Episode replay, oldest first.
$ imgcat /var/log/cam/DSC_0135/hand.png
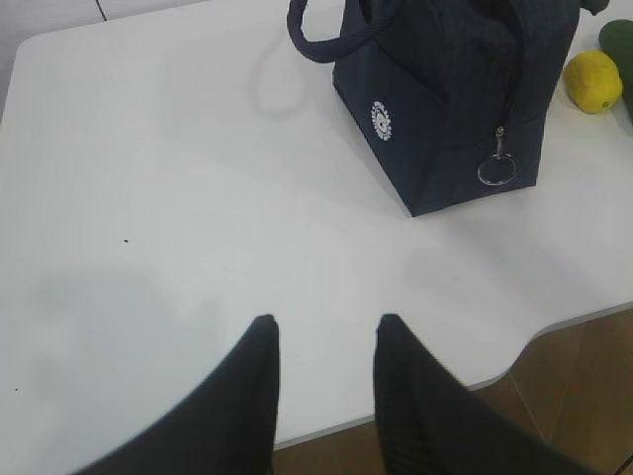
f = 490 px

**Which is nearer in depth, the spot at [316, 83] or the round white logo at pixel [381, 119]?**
the round white logo at pixel [381, 119]

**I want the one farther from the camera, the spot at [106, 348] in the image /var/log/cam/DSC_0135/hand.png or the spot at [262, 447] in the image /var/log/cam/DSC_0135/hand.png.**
the spot at [106, 348] in the image /var/log/cam/DSC_0135/hand.png

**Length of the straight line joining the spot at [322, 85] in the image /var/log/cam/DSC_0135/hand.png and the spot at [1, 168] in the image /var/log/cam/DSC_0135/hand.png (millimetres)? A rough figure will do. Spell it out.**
three hundred forty-eight millimetres

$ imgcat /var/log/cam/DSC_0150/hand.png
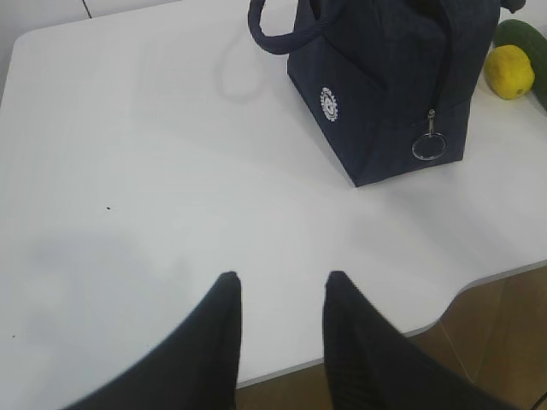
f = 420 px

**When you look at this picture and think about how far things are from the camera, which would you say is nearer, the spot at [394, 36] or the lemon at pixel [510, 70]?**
the spot at [394, 36]

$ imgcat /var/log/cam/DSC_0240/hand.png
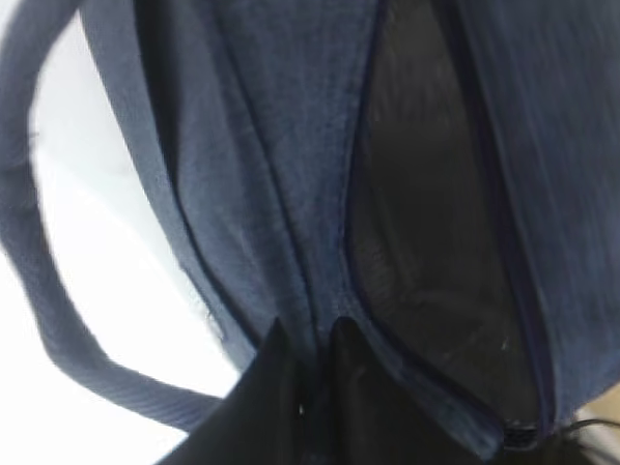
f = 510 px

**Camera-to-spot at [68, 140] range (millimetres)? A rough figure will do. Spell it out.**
two hundred sixty-eight millimetres

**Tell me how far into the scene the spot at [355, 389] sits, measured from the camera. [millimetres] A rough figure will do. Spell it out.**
eighty-six millimetres

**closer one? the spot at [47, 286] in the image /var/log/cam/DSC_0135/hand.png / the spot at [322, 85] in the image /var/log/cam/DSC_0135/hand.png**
the spot at [47, 286] in the image /var/log/cam/DSC_0135/hand.png

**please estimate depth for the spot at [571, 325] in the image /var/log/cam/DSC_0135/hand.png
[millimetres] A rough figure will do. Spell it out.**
three hundred seventy-five millimetres

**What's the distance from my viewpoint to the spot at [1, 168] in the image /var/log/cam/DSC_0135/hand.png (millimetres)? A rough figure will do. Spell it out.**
four hundred ninety-nine millimetres

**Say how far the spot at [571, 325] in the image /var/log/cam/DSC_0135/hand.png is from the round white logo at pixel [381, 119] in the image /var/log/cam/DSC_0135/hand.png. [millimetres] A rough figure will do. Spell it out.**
two hundred twenty-four millimetres

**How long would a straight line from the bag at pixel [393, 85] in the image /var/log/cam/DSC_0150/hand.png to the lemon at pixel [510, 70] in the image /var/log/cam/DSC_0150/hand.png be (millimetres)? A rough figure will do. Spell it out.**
two hundred thirty-eight millimetres

